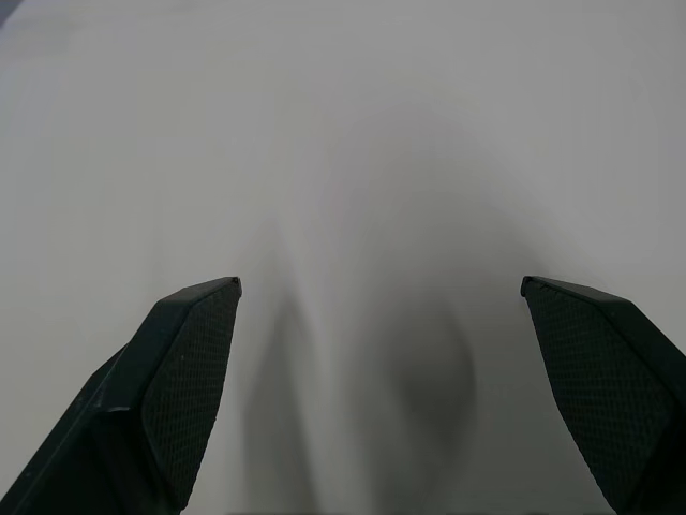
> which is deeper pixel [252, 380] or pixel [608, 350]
My answer is pixel [252, 380].
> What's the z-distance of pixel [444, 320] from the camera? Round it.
It's about 12 cm away.
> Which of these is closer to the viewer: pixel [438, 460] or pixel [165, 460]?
Pretty sure it's pixel [165, 460].
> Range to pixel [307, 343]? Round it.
It's about 12 cm away.
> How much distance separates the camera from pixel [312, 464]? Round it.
Approximately 10 cm.
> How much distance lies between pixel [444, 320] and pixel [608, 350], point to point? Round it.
Somewhere around 5 cm.
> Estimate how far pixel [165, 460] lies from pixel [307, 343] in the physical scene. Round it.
roughly 6 cm
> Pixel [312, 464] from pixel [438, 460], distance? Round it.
Close to 3 cm.
